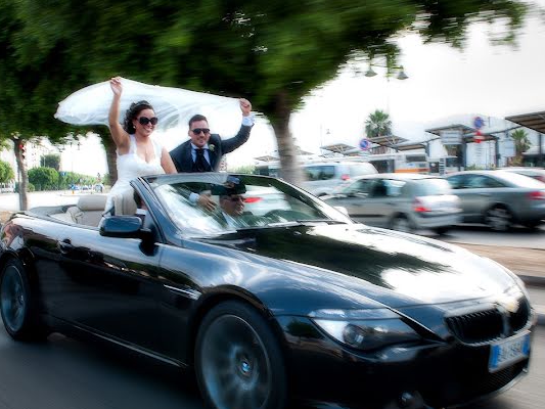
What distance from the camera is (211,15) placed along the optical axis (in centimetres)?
798

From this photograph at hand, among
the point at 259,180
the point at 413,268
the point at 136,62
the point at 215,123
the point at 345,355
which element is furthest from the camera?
the point at 136,62

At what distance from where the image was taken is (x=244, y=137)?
687cm

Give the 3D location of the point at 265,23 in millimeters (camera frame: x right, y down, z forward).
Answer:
(-74, -2007, 7840)

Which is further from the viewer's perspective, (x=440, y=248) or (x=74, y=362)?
(x=74, y=362)

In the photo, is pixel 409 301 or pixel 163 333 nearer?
pixel 409 301

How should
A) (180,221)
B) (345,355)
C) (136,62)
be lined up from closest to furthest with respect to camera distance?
1. (345,355)
2. (180,221)
3. (136,62)

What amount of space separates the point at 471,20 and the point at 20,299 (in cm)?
654

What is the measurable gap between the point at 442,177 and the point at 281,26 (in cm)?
980

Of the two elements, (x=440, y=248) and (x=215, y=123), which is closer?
(x=440, y=248)

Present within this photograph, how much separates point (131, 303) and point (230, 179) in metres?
1.13

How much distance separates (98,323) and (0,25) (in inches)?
500

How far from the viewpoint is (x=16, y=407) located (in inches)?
160

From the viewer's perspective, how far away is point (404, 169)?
155 feet

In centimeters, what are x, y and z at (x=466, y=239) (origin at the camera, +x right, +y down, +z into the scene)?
(412, 75, 1461)

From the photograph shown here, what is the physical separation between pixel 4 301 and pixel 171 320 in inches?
107

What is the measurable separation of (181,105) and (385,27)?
2.99 metres

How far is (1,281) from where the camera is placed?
6096 millimetres

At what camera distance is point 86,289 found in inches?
185

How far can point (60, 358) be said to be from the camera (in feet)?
16.8

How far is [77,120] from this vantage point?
678 cm

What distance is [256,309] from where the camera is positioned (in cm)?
332

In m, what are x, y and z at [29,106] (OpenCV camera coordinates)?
(-5.09, -2.04, 15.14)
